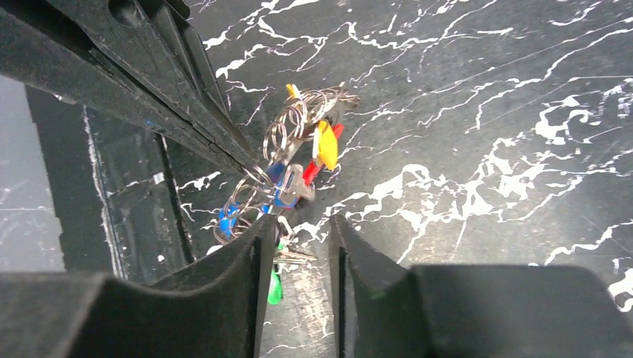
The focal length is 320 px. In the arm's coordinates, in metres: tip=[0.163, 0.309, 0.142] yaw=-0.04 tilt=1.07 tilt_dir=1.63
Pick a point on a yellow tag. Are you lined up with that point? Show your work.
Yellow tag: pixel (328, 142)
Going straight down, the gripper lands at: (330, 231)
Error right in the image ~ 0.010 m
Error up in the image ~ 0.048 m
Image right, in the arm's axes = (cos(yaw), sin(yaw)) = (cos(-0.04), sin(-0.04)) = (0.999, -0.040)
Image up, in the arm's axes = (-sin(yaw), cos(yaw)) = (0.040, 0.999)
Move = error right * image right + error up * image up = 0.010 * (0.999, -0.040) + 0.048 * (0.040, 0.999) = (0.012, 0.048) m
Target = tip + move = (0.163, 0.309) + (0.012, 0.048) = (0.175, 0.357) m
Length of the move = sqrt(0.012**2 + 0.048**2) = 0.049 m
Lined up (within 0.02 m)? 0.049 >= 0.02, so no
